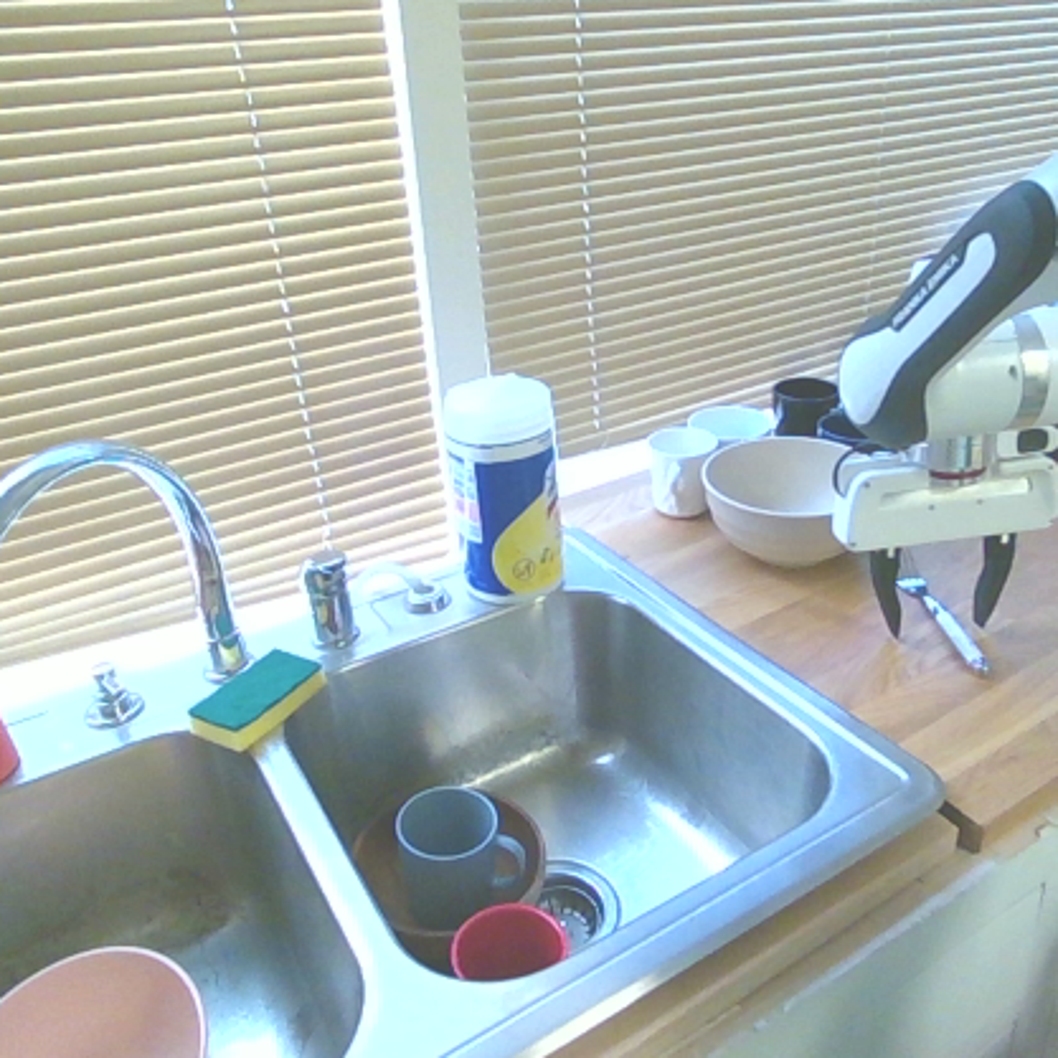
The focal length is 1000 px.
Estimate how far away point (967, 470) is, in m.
0.846
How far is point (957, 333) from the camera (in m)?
0.630
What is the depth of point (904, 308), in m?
0.673
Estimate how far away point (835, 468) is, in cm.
86.4
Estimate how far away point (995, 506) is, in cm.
87.5
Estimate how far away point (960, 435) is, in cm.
73.7
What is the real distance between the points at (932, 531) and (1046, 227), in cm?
37.7
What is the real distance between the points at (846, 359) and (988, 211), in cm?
17.5
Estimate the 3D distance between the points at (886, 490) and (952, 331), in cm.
25.9
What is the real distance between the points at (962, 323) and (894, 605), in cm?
36.3
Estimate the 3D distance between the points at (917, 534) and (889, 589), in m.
0.060
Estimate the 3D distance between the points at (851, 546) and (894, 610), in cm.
8.5
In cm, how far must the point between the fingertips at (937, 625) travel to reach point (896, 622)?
4.8
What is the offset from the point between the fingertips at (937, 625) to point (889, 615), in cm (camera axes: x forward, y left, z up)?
-1.9, 5.1, 1.3
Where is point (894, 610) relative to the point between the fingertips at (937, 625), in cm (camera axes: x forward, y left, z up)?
-2.3, 4.8, 1.8
